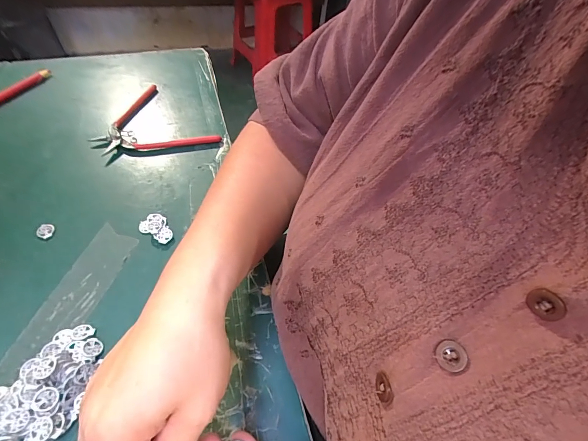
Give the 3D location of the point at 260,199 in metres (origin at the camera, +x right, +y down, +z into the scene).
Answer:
(-0.025, -0.016, 0.236)

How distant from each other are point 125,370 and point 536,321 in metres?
0.181

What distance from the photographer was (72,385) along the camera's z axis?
231 millimetres

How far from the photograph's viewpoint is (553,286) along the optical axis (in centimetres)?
12.0

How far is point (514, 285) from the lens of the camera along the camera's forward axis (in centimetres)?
13.4

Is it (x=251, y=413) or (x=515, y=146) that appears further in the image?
(x=251, y=413)

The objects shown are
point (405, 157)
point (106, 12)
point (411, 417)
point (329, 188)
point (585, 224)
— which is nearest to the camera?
point (585, 224)

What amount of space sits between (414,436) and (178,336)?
118 mm

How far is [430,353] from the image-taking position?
142mm

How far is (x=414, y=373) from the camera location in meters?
0.142

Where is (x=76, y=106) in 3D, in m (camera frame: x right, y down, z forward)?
(-0.288, -0.152, 0.424)

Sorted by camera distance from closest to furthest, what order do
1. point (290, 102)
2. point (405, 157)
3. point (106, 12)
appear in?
point (405, 157) → point (290, 102) → point (106, 12)

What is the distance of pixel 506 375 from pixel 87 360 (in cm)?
27.3

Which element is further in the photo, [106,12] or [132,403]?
[106,12]

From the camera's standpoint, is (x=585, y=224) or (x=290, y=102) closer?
(x=585, y=224)

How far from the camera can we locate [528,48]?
0.440ft

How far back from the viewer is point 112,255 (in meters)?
0.304

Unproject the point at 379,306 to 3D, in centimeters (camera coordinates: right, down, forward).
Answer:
(4.3, 4.3, 16.0)

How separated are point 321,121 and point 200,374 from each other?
0.195 metres

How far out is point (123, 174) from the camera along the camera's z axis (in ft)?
1.192

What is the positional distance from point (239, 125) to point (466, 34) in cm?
163.2

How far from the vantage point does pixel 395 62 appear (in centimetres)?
17.1

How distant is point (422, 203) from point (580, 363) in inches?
3.24
